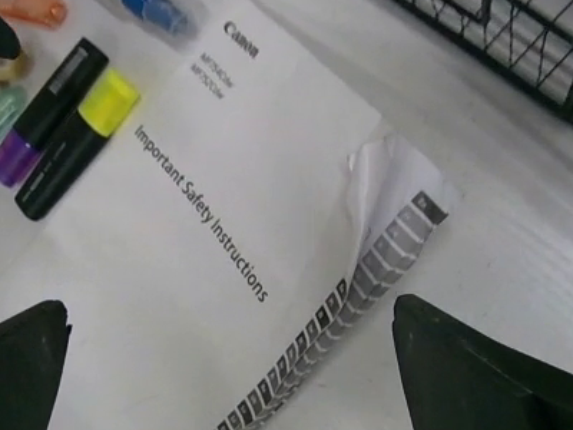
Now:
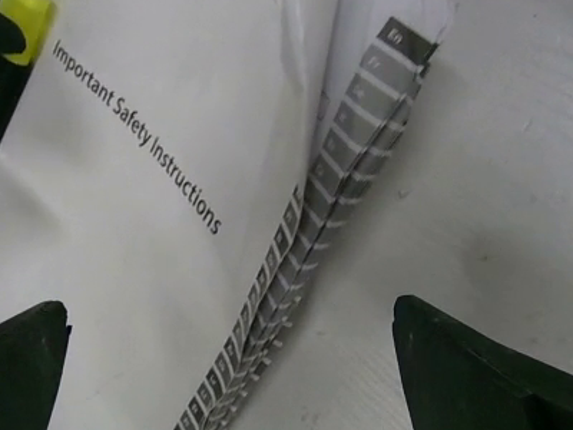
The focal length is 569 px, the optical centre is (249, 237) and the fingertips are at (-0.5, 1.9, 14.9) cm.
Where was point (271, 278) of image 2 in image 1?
[311, 341]
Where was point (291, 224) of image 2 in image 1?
[332, 308]
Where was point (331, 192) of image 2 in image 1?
[365, 292]
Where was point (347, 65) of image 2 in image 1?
[387, 212]
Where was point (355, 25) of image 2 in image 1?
[396, 189]
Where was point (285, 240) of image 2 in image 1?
[326, 317]
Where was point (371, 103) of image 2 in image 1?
[401, 241]
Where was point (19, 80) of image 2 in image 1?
[96, 147]
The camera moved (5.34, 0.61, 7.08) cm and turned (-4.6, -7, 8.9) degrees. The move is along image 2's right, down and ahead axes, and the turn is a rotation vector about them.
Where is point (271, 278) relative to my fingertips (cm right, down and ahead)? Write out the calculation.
In image 1: (311, 341)
Lens distortion: small
Corrected for the turn = (311, 341) rotated by (4.6, 7, -8.9) degrees = (393, 280)
Shift in x = 393 - 271 = 122 px
Pixels from centre = 393 - 249 = 144 px
Depth = (focal length · move right - pixels from centre · move ahead) / shift = (569 · 5.34 - 144 · 7.08) / 122 = (3038.46 - 1019.52) / 122 = 2018.94 / 122 = 16.5 cm
Right of the camera = (x - centre x) · depth / focal length = (271 - 249) · 16.5 / 569 = 0.6 cm
Down from the camera = (y - centre y) · depth / focal length = (278 - 237) · 16.5 / 569 = 1.2 cm
From the fingertips = (right, down, depth) - fingertips = (0.6, 1.2, 16.5) - (-0.5, 1.9, 14.9) = (1.1, -0.7, 1.6) cm
Would closing now pinch that exact spot? no
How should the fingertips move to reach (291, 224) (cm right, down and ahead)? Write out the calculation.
In image 1: (332, 308)
Lens distortion: small
Corrected for the turn = (332, 308) rotated by (4.6, 7, -8.9) degrees = (410, 244)
Shift in x = 410 - 291 = 119 px
Pixels from centre = 410 - 249 = 161 px
Depth = (focal length · move right - pixels from centre · move ahead) / shift = (569 · 5.34 - 161 · 7.08) / 119 = (3038.46 - 1139.88) / 119 = 1898.58 / 119 = 16.0 cm
Right of the camera = (x - centre x) · depth / focal length = (291 - 249) · 16.0 / 569 = 1.2 cm
Down from the camera = (y - centre y) · depth / focal length = (224 - 237) · 16.0 / 569 = -0.4 cm
From the fingertips = (right, down, depth) - fingertips = (1.2, -0.4, 16.0) - (-0.5, 1.9, 14.9) = (1.7, -2.3, 1.1) cm
Would closing now pinch that exact spot? no
